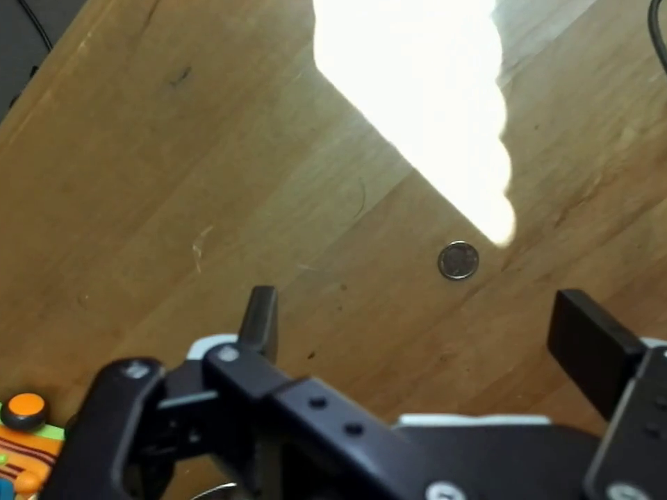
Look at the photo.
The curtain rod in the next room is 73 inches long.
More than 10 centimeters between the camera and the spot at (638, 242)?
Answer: Yes.
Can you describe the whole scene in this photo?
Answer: A black gripper with open fingers reaches over a wooden surface where a small round coin lies. A bright patch of light falls across the wood near the top. Part of a colourful orange object shows in the lower-left corner, and dark cables are visible near the upper edges.
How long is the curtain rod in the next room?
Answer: The curtain rod in the next room is 73 inches long.
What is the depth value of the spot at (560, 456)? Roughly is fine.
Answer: 9 centimeters.
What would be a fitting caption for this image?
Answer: Open gripper above a coin on wood
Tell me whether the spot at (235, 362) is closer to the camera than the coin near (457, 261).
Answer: Yes.
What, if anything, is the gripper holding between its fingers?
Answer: The gripper isn't holding anything; its fingers are open.
